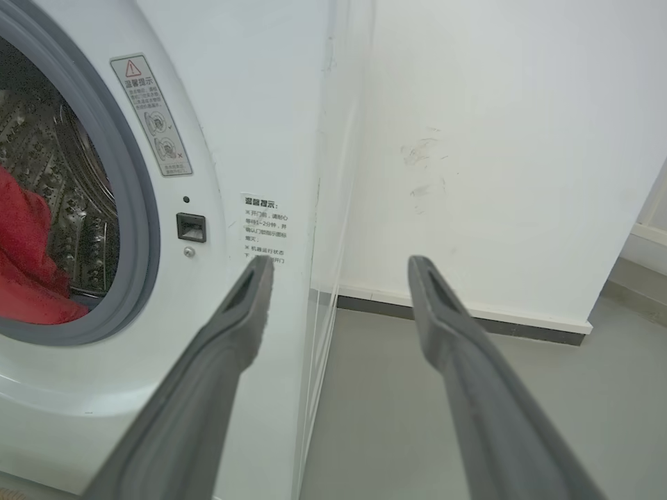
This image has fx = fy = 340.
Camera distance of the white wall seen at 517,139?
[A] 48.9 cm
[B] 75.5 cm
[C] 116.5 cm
B
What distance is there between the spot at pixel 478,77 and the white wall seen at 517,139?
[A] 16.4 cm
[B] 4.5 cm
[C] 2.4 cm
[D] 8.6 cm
A
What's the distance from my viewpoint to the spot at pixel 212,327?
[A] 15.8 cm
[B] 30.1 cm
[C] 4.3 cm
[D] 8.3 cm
D
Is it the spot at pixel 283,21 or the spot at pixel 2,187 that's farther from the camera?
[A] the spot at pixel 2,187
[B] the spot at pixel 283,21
A
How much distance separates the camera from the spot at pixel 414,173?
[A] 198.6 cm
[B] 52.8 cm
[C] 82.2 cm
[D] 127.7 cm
C
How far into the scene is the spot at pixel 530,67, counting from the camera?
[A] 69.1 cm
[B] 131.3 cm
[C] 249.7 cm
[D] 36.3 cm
A
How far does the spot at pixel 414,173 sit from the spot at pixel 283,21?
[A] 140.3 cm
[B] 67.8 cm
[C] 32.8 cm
B
